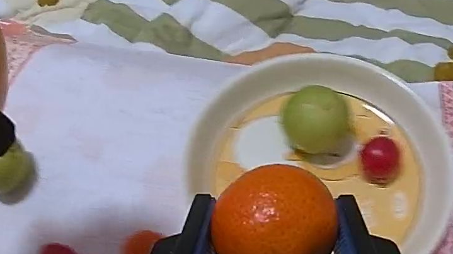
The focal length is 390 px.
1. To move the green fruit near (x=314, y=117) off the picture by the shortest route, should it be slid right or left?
Right
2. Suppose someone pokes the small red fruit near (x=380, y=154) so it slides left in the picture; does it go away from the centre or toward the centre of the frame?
Toward the centre
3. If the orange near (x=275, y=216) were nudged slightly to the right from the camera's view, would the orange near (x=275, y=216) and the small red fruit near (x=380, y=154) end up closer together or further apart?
Closer together
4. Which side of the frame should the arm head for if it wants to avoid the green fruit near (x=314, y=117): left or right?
Left
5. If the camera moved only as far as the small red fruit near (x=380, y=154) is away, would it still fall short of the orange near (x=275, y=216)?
No
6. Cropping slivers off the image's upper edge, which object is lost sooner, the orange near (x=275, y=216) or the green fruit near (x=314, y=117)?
The green fruit
